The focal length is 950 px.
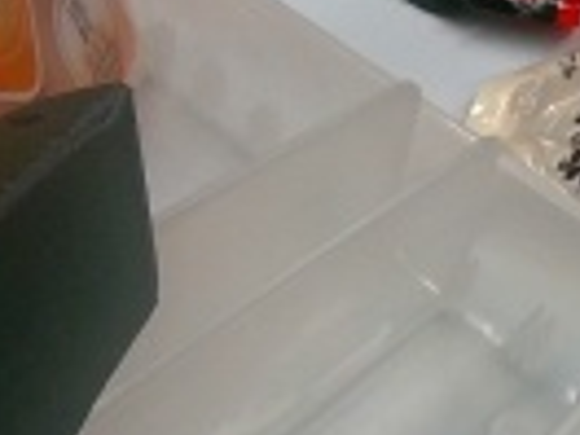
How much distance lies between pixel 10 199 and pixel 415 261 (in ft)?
0.489

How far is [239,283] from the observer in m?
0.212

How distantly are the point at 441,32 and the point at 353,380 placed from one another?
149 millimetres

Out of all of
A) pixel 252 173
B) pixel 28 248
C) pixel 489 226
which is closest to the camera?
pixel 28 248

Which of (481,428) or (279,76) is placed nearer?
(481,428)

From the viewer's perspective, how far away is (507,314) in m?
0.235

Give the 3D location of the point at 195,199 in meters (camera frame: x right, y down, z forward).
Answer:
(-0.017, -0.004, 0.191)

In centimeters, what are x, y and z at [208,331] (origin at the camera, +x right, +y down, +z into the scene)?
(-1.3, 2.0, 17.5)

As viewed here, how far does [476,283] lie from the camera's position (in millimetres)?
237

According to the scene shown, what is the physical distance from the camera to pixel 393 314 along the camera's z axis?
0.227m

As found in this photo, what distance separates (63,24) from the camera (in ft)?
0.816

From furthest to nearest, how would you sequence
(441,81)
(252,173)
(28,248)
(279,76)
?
(441,81) > (279,76) > (252,173) > (28,248)

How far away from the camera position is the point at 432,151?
0.731ft

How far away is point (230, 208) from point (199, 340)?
0.105 feet

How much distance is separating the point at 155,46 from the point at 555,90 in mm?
127

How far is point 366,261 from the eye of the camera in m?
0.200

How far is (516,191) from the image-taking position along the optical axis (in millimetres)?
212

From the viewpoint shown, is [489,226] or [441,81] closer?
[489,226]

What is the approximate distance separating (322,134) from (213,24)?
89 mm

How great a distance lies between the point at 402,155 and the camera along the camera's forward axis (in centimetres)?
22.4

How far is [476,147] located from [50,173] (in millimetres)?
137

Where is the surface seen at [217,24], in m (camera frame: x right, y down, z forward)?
(-0.019, -0.055, 0.277)

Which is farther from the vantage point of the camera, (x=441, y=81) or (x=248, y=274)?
(x=441, y=81)
